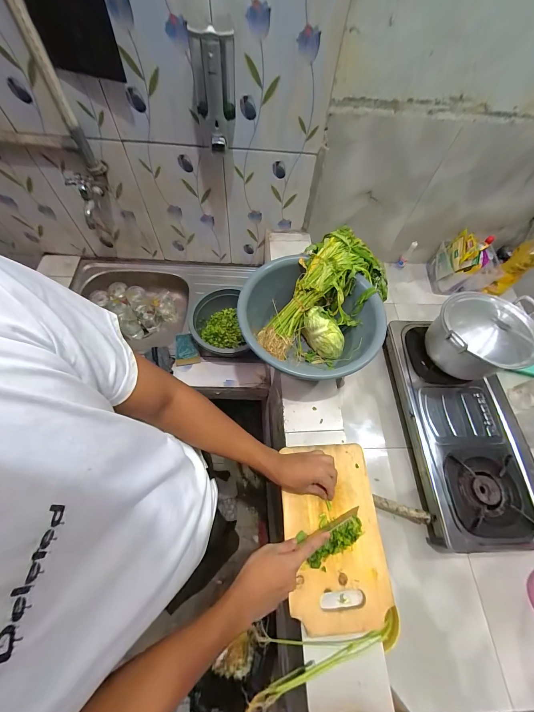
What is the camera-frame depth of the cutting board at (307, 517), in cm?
50.3
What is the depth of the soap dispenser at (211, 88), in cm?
54.3
